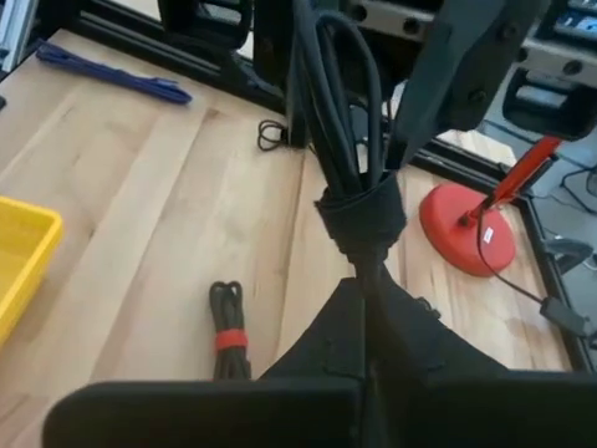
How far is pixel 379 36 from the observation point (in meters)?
0.154

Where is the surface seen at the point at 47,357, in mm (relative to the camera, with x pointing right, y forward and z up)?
(-184, 306, -98)

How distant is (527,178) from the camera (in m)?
0.461

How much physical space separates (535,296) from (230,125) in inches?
17.89

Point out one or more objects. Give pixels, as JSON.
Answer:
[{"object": "black coiled cable", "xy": [347, 125]}]

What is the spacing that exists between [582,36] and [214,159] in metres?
0.398

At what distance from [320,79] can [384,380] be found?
0.069 metres

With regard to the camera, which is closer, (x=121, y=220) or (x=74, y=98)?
(x=121, y=220)

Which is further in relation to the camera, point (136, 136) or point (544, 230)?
point (544, 230)

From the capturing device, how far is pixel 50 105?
0.447 metres

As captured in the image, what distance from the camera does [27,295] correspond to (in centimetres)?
30.1

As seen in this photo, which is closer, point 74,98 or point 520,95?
point 520,95

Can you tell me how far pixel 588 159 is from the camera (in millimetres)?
3168

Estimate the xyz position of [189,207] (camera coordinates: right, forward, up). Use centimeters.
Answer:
(-11.3, 43.0, 1.7)

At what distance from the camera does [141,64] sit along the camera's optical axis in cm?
53.8

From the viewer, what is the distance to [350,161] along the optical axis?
0.314 feet

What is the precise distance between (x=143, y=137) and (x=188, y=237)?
0.460ft

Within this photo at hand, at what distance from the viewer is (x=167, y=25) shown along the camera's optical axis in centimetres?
17.4
